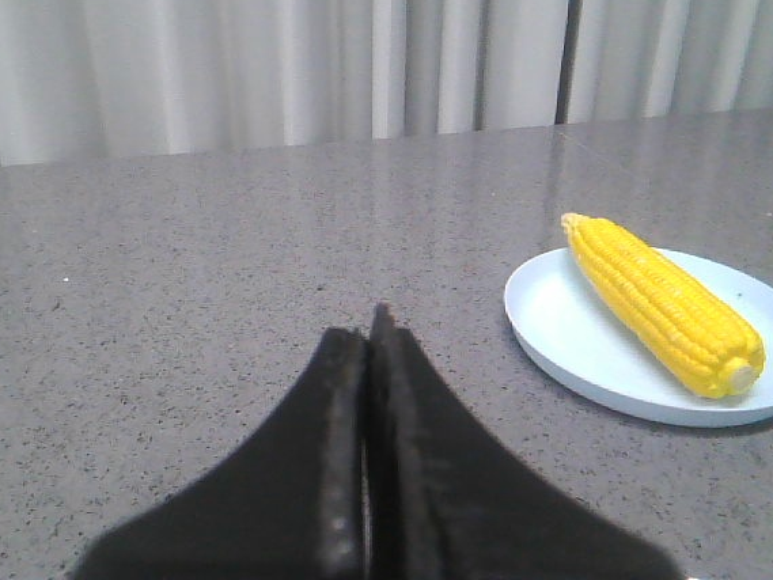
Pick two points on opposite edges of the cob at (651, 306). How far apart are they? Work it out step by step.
Real size ≈ 4.8 cm
Endpoints: (631, 330), (683, 271)
Apparent size = √((683 − 631)² + (330 − 271)²) = 79 px
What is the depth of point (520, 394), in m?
0.377
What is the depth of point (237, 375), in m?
0.392
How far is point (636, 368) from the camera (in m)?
0.395
